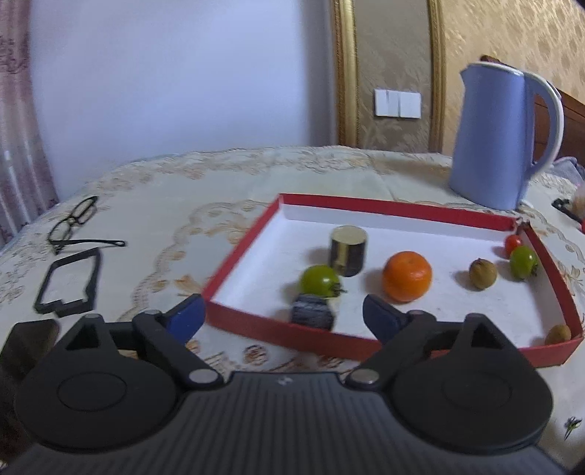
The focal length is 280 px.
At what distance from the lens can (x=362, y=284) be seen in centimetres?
23.9

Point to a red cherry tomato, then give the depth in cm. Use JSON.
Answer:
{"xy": [513, 243], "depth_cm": 23.1}

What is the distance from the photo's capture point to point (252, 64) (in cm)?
77.0

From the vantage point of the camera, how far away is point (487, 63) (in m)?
0.272

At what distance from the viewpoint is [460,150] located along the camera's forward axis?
1.249 ft

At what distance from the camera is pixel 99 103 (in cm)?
74.8

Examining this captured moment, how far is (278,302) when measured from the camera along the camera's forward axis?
22.7 cm

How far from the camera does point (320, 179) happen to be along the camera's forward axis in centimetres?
45.5

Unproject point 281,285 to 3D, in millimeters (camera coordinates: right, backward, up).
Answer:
(-9, -246, -43)

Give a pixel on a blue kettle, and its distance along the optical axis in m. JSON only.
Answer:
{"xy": [499, 133], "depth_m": 0.302}

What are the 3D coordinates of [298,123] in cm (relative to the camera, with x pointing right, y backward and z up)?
(2.1, -89.3, 39.4)

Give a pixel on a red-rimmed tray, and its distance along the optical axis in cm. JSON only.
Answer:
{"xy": [240, 255], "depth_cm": 24.7}

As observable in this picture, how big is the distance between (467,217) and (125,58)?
1.079 m

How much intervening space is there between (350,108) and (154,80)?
670 millimetres

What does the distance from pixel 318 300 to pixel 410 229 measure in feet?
0.587

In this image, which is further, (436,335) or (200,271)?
(200,271)

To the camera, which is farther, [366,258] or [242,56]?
[242,56]

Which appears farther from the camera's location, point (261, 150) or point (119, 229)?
point (261, 150)

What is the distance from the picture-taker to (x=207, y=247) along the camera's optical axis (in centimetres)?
29.9

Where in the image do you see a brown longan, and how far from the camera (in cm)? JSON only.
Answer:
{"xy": [483, 274], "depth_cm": 20.6}

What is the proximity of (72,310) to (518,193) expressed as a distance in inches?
24.48
